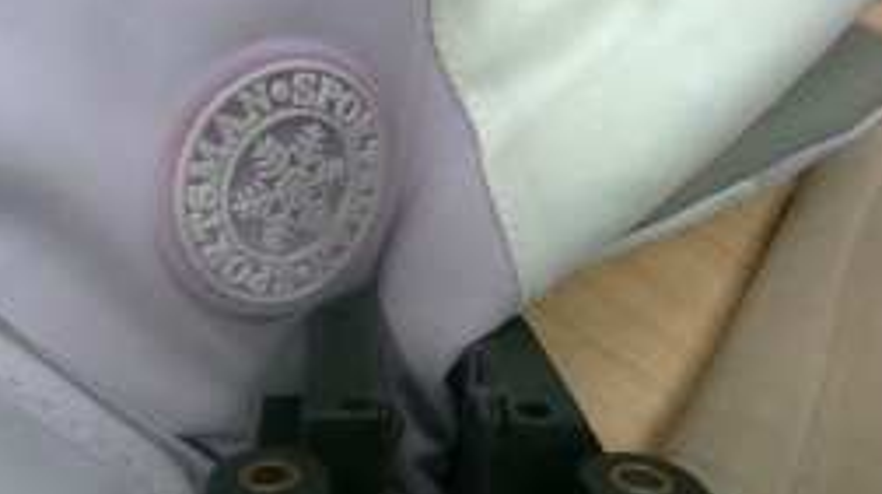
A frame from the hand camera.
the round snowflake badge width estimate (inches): 1.0
